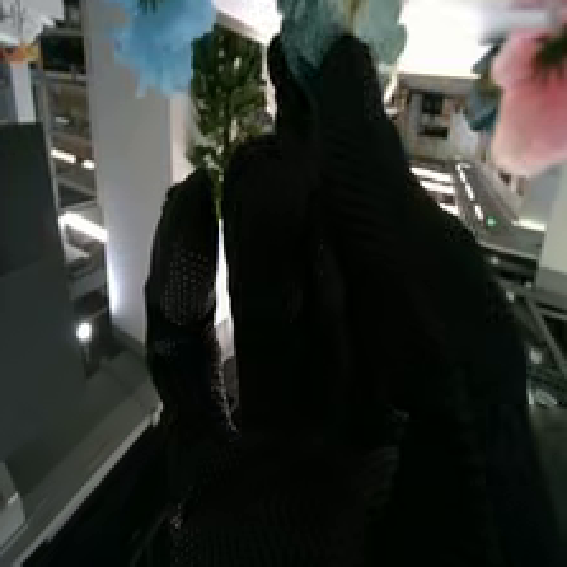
**Find the distance between the spot at pixel (x=509, y=148) and the spot at pixel (x=507, y=102). Answer in centimetres. No need to be exact.**
1 cm

**From the camera, how far is the spot at pixel (x=537, y=39)?
A) 11 cm
B) 24 cm
C) 8 cm
D) 16 cm**
A

**Camera-to-spot at pixel (x=527, y=108) range?
A) 22 cm
B) 11 cm**
B

**How far off is the spot at pixel (x=509, y=148) from whoever took this picture?
A) 19 cm
B) 12 cm**
B

